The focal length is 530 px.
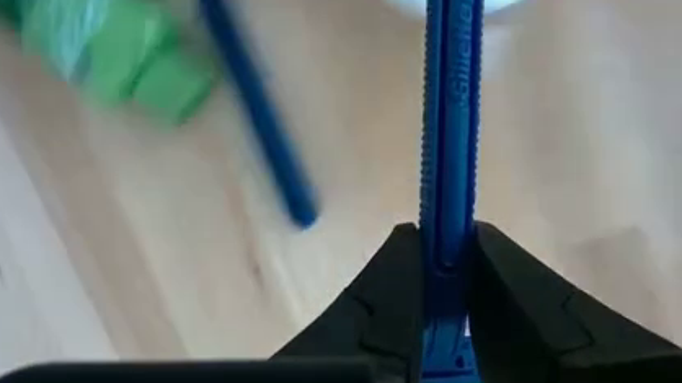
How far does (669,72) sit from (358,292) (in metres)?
0.16

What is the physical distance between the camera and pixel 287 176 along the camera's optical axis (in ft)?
0.64

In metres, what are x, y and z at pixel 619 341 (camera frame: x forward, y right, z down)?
(0.060, 0.033, 0.018)

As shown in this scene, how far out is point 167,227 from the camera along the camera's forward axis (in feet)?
0.68

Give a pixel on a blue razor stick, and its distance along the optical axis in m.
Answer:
[245,93], 0.192 m

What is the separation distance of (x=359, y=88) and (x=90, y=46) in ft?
0.28

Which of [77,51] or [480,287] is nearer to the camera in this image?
[480,287]

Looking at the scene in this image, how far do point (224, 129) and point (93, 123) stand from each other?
0.05m

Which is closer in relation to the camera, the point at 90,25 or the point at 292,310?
the point at 90,25

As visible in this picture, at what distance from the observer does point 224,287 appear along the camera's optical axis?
8.26 inches

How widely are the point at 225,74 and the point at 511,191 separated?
0.11 meters

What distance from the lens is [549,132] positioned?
18.6 centimetres

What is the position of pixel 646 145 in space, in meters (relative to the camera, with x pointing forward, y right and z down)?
(0.183, 0.112, -0.017)

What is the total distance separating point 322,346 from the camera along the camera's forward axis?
2.49 inches

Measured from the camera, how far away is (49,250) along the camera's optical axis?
0.702 feet

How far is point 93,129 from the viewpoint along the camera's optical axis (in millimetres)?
203

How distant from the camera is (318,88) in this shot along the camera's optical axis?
0.629 feet

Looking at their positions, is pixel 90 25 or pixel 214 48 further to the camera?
pixel 214 48
